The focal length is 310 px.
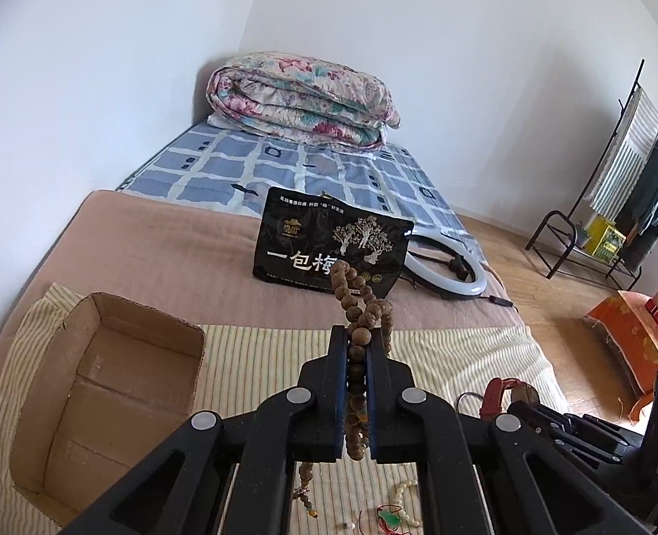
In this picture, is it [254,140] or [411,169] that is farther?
[411,169]

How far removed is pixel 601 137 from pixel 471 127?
1.244 meters

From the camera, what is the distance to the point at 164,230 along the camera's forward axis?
19.63 inches

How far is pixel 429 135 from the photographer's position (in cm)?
156.8

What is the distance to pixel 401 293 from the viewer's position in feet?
1.861

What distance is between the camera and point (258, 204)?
674 millimetres

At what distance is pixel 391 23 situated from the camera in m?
1.156

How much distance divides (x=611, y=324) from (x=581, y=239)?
692mm

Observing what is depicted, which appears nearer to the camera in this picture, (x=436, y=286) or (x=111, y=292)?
(x=111, y=292)

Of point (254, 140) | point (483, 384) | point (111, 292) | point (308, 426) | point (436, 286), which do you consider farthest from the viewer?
point (254, 140)

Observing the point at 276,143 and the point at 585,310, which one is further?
the point at 585,310

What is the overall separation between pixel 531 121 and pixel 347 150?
133.9cm

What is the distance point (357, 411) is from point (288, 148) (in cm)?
105.7

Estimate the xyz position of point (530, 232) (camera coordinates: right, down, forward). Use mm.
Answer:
(1594, -273, 2036)

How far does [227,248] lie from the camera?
0.522 metres

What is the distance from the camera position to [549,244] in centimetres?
199.1

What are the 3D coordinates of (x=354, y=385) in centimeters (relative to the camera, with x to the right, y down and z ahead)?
(0.9, 4.4, 10.7)

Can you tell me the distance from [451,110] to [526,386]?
1.691 metres

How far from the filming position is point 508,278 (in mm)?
1453

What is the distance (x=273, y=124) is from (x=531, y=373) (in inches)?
43.77

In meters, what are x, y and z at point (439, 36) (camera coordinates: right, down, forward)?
(0.554, -1.217, 1.193)

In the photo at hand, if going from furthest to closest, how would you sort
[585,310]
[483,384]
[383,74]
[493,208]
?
[493,208]
[585,310]
[383,74]
[483,384]

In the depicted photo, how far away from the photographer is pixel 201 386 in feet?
1.056
